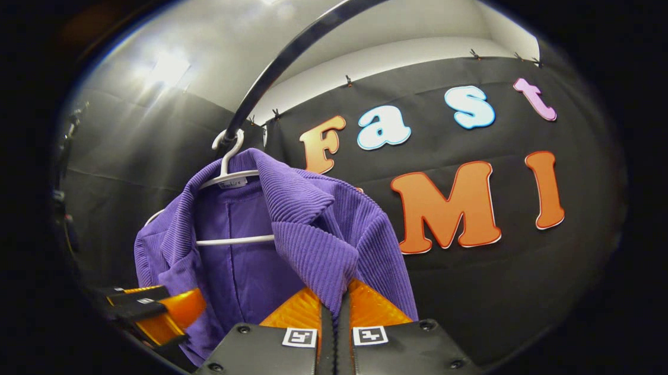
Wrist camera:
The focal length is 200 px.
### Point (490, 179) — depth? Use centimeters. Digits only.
51.3

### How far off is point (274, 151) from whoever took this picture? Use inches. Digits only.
51.6

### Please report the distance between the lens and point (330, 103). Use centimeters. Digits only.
109.9

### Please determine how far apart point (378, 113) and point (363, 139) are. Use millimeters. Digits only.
178

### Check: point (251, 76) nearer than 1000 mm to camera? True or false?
False.

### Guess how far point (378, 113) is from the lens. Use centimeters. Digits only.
87.5

